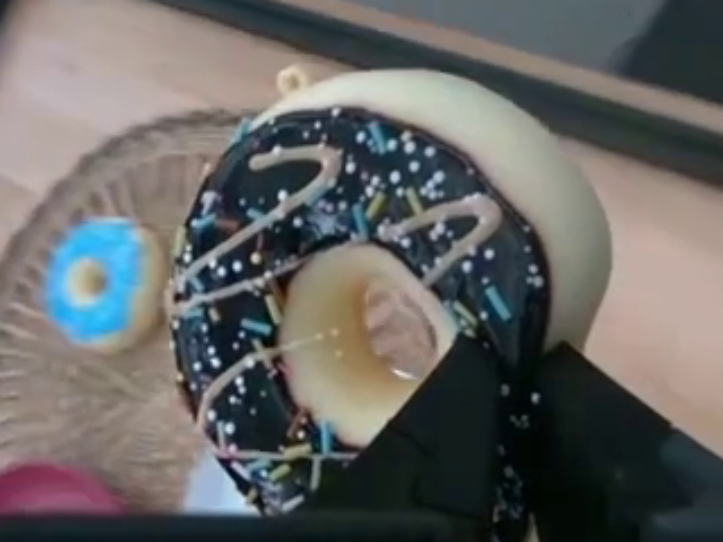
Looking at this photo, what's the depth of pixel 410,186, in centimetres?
That's 10.5 cm.
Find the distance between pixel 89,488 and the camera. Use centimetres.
Approximately 44.7 cm.
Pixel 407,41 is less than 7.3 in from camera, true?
no
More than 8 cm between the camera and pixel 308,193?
yes
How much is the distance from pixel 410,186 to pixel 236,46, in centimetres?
Somewhere around 42.8 cm.
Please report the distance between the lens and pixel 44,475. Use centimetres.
Depth: 46.2 cm.
